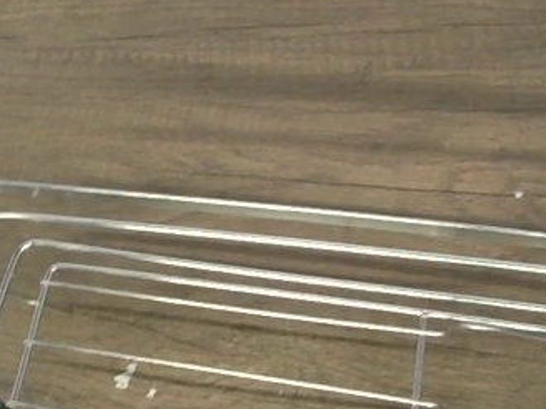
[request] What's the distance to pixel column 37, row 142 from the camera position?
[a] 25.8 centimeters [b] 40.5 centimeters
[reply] [b] 40.5 centimeters
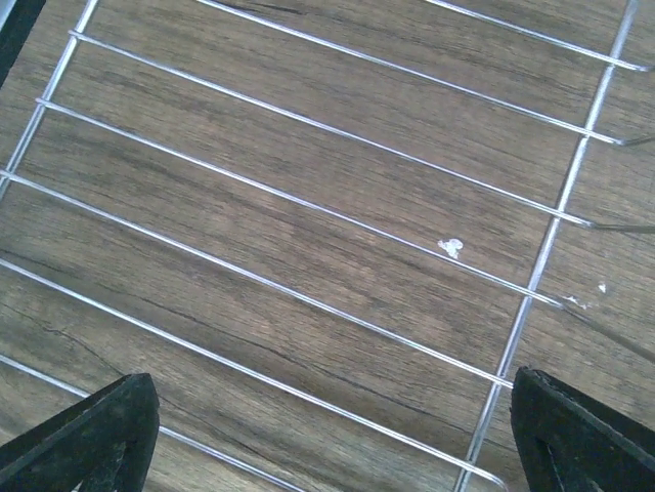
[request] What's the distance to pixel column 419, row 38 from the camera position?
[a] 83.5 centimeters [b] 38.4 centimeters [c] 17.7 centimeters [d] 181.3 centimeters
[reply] [c] 17.7 centimeters
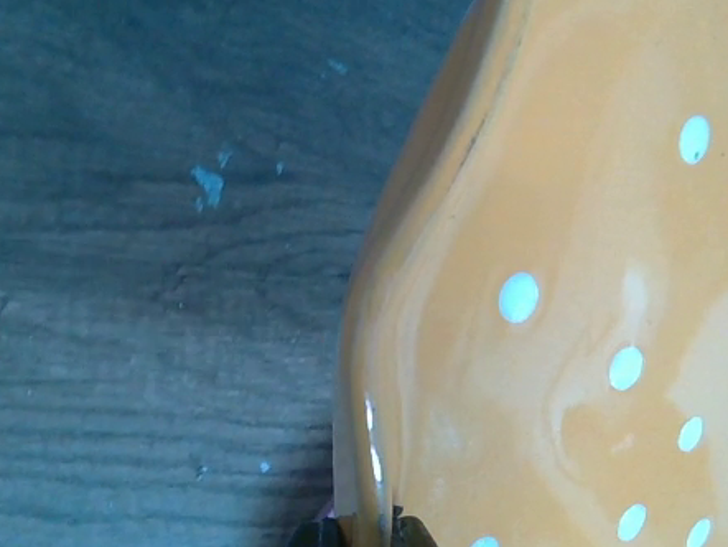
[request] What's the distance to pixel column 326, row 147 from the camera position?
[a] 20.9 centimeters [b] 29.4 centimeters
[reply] [b] 29.4 centimeters
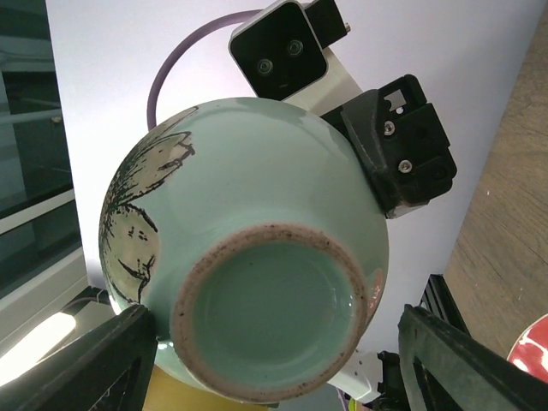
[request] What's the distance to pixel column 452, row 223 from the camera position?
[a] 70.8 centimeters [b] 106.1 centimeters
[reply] [a] 70.8 centimeters
